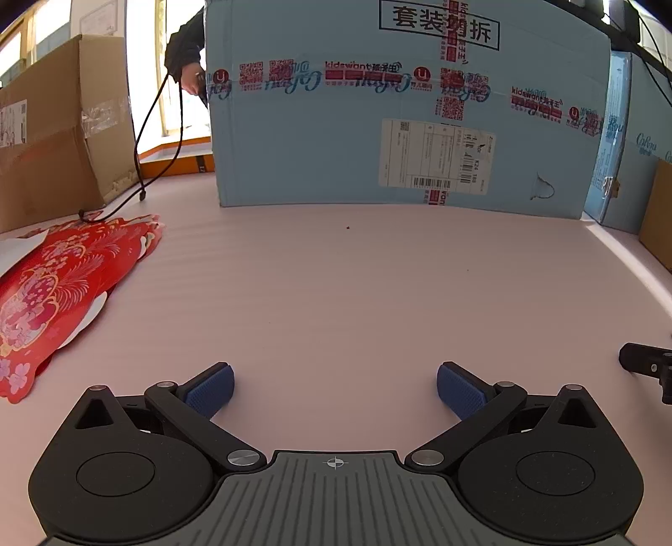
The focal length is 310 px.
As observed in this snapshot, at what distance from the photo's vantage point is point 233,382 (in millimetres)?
142

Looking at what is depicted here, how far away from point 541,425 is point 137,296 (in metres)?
0.249

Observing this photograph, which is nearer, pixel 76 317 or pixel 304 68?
pixel 76 317

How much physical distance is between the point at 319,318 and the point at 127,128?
49.3 centimetres

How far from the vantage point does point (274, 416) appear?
13.5cm

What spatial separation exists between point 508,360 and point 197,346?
180 millimetres

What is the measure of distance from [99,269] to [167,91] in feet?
6.666

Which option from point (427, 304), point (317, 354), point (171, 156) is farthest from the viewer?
point (171, 156)

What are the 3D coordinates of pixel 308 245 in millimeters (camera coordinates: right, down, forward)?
(-24, -37, 258)

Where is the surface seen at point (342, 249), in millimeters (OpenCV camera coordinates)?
(4, -32, 253)

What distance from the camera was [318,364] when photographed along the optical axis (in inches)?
6.31

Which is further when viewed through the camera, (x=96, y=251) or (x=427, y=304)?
(x=96, y=251)

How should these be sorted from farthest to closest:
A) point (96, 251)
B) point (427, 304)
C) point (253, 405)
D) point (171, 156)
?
1. point (171, 156)
2. point (96, 251)
3. point (427, 304)
4. point (253, 405)

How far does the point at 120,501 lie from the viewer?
0.038m

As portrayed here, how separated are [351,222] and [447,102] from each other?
16.4cm

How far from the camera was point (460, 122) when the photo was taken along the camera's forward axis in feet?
0.906

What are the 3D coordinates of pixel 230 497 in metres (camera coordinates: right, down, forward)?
(-0.020, 0.039, 0.047)

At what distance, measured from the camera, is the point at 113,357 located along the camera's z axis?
0.155 meters

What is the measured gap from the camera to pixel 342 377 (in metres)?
0.154

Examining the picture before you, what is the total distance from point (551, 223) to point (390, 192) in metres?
0.211

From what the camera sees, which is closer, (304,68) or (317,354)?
(317,354)

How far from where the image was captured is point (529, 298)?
8.03 inches

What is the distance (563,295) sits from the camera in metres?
0.207
